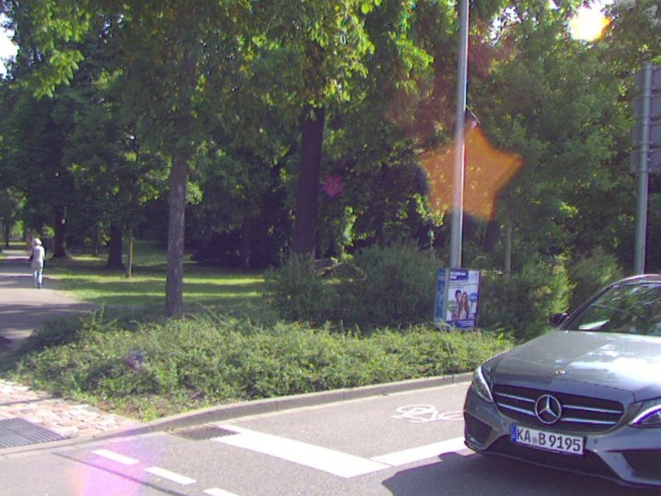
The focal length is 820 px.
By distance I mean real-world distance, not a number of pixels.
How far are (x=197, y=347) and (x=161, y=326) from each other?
157cm

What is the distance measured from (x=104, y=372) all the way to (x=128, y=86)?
17.4 feet

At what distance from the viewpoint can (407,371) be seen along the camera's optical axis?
10.2 metres

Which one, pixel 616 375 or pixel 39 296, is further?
pixel 39 296

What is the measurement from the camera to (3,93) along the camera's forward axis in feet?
170

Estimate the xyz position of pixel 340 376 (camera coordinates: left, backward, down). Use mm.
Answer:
(-91, -9217, 1369)

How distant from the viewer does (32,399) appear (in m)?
8.03

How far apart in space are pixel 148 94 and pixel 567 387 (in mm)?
7707

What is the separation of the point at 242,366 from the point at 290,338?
0.85 meters

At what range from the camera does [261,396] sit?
838 centimetres

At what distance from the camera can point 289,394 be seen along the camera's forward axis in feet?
27.8

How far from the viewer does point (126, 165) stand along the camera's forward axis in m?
32.2

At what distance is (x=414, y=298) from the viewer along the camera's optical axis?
13.1 metres

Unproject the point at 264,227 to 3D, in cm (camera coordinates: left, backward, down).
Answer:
(385, -4743, -113)

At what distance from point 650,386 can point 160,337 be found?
19.6ft

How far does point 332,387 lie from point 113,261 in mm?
39249

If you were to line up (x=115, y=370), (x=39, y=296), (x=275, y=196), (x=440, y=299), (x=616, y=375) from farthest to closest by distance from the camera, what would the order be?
(x=275, y=196)
(x=39, y=296)
(x=440, y=299)
(x=115, y=370)
(x=616, y=375)

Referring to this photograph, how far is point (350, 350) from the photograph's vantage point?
32.7ft

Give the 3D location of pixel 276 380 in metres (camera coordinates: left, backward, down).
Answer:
(0.59, -8.73, 1.36)

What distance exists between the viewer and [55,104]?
39642 millimetres

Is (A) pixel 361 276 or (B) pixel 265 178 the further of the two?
(B) pixel 265 178

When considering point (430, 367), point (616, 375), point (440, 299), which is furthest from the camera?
point (440, 299)

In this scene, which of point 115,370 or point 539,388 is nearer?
point 539,388
